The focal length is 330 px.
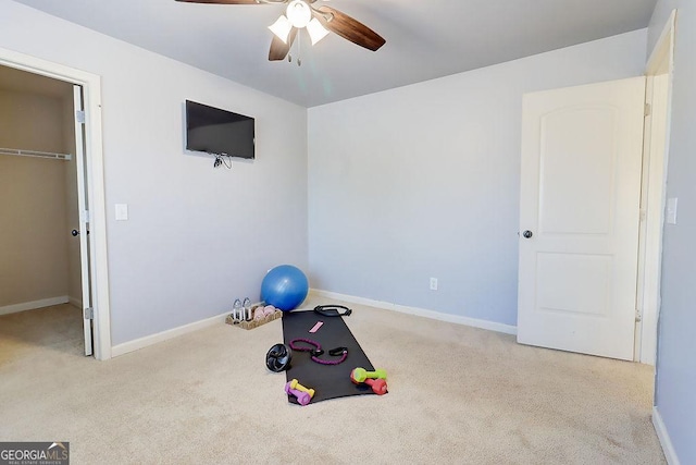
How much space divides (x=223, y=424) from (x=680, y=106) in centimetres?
276

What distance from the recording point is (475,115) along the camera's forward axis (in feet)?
10.3

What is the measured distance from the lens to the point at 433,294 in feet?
11.5

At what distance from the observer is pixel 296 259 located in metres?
4.27

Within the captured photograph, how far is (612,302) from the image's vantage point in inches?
97.7

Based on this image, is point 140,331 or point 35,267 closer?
point 140,331

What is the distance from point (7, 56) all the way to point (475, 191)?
3.60 m

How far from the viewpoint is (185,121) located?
9.81 ft

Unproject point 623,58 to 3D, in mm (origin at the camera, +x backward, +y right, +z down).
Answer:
(-2516, 2090, -1319)

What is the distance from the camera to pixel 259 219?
3760 millimetres

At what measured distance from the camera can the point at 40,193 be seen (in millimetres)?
3816

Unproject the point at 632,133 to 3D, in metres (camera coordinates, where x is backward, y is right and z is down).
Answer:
(-2.37, 2.03, -0.71)

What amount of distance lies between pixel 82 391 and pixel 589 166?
3.80m

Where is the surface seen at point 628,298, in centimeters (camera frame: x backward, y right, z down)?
(-244, 206, 49)

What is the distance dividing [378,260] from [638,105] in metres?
2.59

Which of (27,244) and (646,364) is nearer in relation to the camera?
(646,364)

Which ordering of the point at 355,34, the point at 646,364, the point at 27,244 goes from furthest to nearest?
the point at 27,244 → the point at 646,364 → the point at 355,34

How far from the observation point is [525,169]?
2693 millimetres

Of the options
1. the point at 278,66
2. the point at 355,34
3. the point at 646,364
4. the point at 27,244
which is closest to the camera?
the point at 355,34

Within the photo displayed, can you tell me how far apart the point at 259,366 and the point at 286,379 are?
297 mm

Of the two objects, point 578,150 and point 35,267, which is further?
point 35,267

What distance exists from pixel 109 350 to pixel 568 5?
402 cm

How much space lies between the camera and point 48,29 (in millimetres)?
2221
